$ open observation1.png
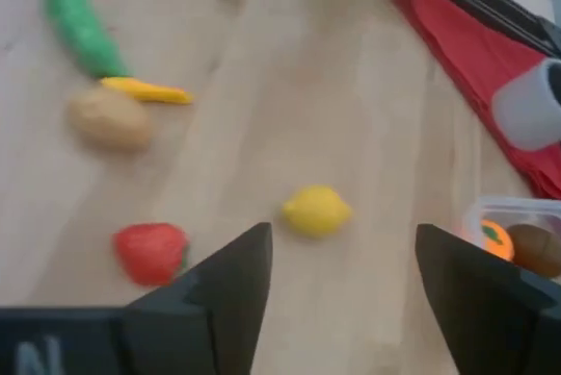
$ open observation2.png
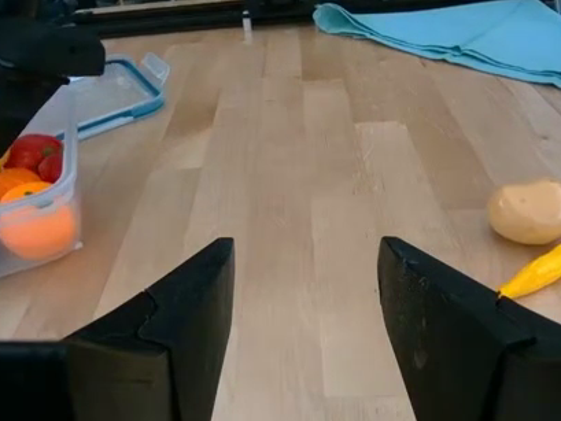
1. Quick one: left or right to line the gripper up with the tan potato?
right
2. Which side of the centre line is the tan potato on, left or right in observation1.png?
left
